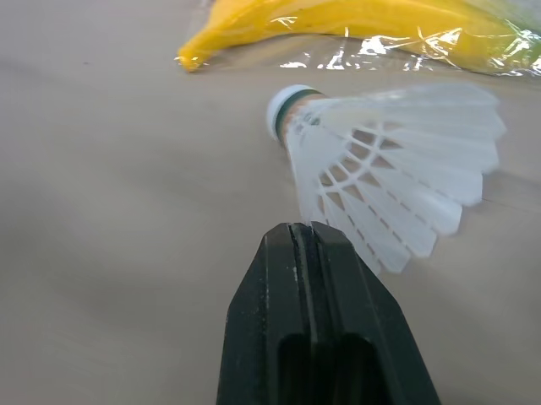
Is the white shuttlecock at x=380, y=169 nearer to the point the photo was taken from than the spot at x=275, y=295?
no
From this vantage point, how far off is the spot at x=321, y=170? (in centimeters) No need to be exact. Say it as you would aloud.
thirteen centimetres
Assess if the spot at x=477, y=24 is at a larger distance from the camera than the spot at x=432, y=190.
yes
